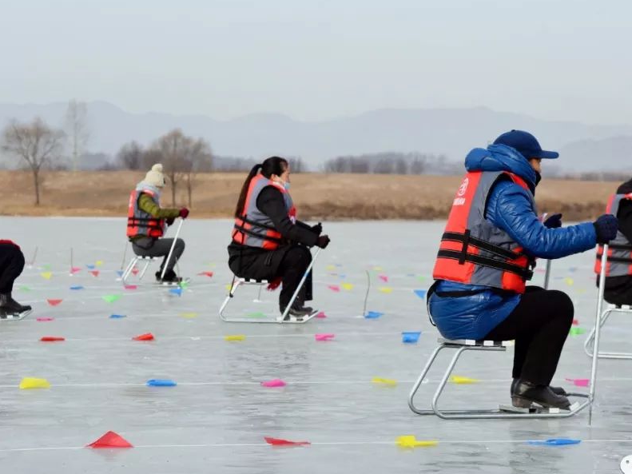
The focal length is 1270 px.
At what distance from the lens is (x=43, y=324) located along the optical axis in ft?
39.7

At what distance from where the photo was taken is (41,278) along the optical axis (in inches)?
725

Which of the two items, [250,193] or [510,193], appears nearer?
[510,193]

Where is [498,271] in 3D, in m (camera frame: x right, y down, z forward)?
(1.02, 0.19, 7.03)

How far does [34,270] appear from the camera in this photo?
20.2 meters

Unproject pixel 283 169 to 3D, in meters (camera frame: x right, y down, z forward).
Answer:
(-0.32, -0.67, 12.46)

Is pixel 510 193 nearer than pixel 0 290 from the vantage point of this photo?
Yes

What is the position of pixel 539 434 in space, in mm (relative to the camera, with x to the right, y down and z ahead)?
(1188, 1048, 6708)

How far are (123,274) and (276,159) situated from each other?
679cm

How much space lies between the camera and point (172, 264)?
56.2 feet

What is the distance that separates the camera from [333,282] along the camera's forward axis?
59.1 ft

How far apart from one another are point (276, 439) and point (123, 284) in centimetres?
1107

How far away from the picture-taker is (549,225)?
7556 millimetres

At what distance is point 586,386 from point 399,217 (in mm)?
55037

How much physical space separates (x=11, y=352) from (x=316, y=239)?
132 inches

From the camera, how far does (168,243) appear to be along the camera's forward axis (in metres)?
17.0

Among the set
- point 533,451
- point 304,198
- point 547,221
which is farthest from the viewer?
point 304,198

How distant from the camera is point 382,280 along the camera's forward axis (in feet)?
60.4

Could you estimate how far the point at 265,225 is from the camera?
1253 cm

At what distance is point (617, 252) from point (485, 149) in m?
3.39

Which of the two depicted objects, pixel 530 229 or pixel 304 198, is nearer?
pixel 530 229

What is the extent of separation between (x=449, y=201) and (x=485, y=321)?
7221cm

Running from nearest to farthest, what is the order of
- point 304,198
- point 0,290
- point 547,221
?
point 547,221 < point 0,290 < point 304,198
